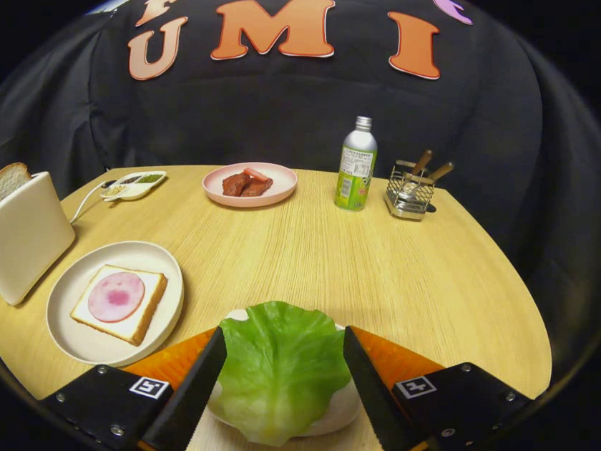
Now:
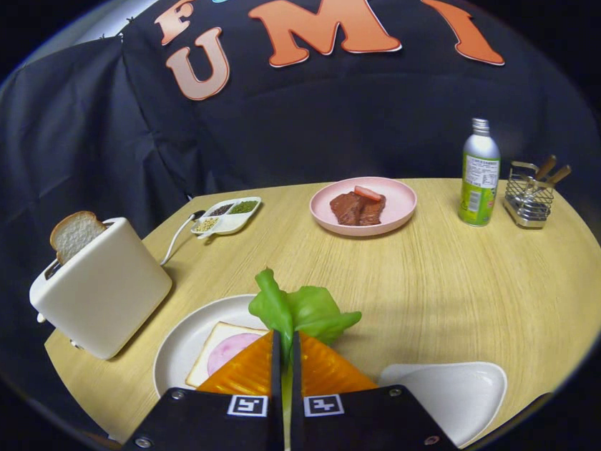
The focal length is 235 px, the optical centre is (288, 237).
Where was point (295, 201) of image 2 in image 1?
[195, 178]
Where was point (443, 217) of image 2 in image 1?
[319, 201]
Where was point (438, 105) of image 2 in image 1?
[350, 109]
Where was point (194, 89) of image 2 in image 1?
[140, 69]
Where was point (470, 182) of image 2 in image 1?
[343, 171]
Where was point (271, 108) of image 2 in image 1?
[198, 94]
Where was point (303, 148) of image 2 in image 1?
[215, 133]
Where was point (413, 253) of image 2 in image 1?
[280, 224]
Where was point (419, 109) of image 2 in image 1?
[330, 110]
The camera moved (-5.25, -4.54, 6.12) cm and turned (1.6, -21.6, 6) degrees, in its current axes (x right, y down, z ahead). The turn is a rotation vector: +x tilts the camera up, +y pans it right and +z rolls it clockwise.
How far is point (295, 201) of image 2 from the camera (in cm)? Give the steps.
Match in image 1: (195, 178)
Lens distortion: too large to triangulate
Estimated depth ~ 55.2 cm
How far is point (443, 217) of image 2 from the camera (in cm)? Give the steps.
Match in image 1: (319, 201)
Lens distortion: too large to triangulate
Estimated depth ~ 35.0 cm
